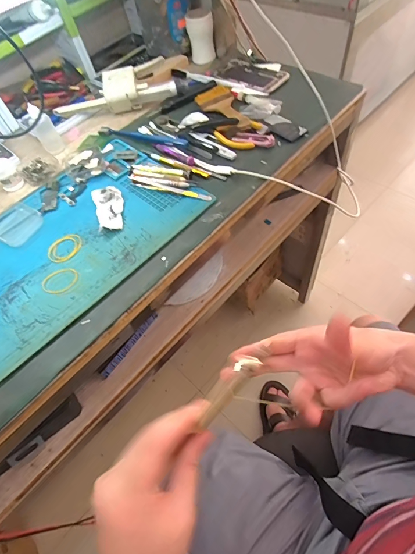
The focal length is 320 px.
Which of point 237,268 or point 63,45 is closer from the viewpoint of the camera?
point 237,268

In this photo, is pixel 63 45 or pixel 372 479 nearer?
pixel 372 479

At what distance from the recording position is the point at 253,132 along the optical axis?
1.729 feet

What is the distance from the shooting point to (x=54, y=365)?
359 mm

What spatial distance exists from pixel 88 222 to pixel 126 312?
16.7 centimetres

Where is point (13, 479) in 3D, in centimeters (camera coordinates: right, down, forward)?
(-26.2, 27.3, 43.6)

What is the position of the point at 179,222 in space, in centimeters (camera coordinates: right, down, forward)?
(-3.8, -7.5, 44.6)

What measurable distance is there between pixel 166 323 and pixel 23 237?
0.815ft

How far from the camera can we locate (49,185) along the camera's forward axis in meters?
0.521

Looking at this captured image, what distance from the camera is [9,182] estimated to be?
53.1 cm

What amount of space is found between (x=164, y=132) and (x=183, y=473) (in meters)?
0.504

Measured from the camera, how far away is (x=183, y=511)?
234 mm

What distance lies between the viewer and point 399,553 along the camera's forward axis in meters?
0.304

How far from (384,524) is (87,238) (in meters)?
0.494

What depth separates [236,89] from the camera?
23.67 inches

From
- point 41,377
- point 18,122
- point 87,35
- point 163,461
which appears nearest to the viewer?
point 163,461

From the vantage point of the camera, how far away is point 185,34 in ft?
2.156

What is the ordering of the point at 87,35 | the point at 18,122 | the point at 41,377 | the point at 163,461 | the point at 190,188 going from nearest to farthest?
the point at 163,461
the point at 41,377
the point at 190,188
the point at 18,122
the point at 87,35

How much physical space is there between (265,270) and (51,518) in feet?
3.166

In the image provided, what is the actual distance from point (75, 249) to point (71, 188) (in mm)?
124

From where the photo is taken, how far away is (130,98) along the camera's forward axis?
591 mm

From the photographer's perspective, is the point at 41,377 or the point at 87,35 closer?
the point at 41,377

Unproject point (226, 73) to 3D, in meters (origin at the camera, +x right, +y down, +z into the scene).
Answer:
(0.039, -0.407, 0.647)
